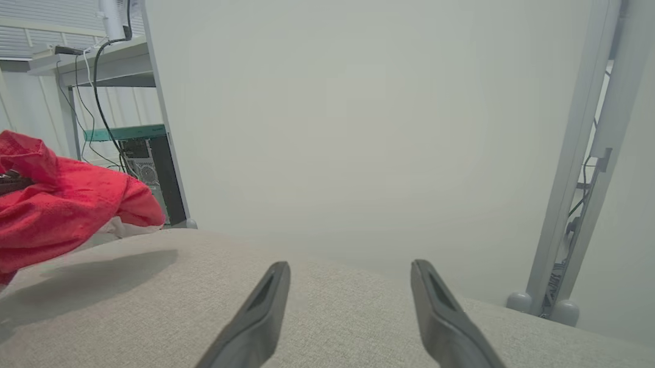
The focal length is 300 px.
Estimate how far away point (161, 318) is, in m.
0.273
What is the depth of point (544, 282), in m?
0.534
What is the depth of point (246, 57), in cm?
68.6
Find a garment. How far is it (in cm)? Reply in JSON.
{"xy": [22, 227], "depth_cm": 25.1}
